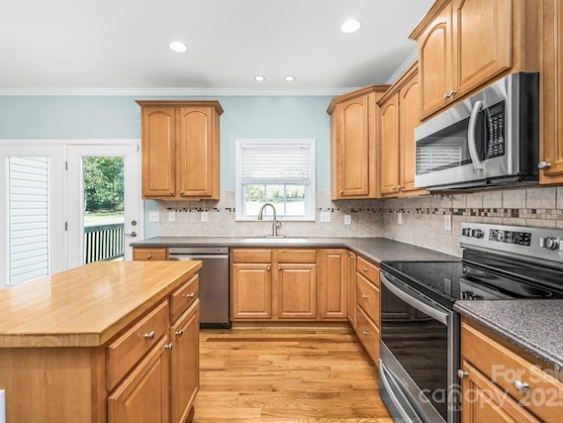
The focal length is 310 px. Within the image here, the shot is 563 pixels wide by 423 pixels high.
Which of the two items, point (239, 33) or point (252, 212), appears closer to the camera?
point (239, 33)

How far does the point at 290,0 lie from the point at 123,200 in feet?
9.37

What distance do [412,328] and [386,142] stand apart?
1878 millimetres

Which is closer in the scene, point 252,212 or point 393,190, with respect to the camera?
point 393,190

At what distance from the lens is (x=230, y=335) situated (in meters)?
3.04

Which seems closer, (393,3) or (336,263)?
(393,3)

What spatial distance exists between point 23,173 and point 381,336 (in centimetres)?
435

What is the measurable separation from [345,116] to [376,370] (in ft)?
7.94

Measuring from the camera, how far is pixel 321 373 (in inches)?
91.6

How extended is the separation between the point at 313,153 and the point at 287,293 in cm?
171

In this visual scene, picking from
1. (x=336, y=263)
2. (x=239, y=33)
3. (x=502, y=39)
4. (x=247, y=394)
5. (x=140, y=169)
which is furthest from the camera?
(x=140, y=169)

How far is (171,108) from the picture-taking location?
3.34 meters

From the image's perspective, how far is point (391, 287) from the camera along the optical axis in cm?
180

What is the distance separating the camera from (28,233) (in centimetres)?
367

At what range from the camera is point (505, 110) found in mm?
1231

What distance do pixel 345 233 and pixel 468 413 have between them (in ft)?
8.82

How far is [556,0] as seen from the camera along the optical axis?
108 cm

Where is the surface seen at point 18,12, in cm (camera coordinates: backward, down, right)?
(-227, -150, -198)

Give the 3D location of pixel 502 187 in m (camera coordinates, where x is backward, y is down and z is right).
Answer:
(-1.65, -0.13, 1.18)

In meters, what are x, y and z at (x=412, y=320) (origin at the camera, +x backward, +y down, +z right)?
(-1.54, 0.55, 0.65)

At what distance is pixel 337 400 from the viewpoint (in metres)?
2.01

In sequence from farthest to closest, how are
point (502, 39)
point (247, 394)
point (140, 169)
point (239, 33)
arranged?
point (140, 169)
point (239, 33)
point (247, 394)
point (502, 39)

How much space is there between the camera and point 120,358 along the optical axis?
94 cm
